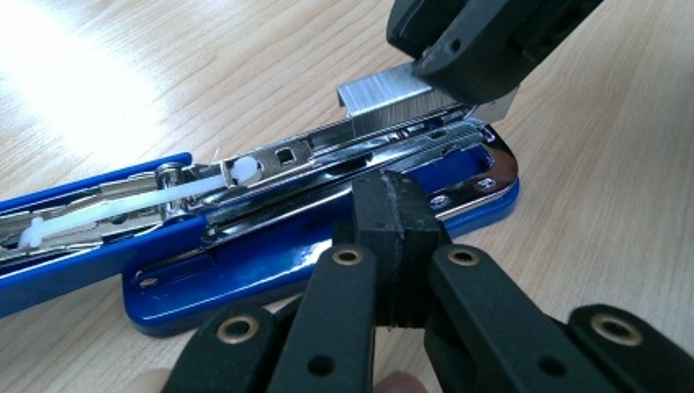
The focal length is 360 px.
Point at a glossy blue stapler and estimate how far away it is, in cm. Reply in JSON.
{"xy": [210, 233], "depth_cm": 9.8}
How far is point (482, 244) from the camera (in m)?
0.121
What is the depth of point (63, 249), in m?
0.085
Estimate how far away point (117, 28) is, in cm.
19.4
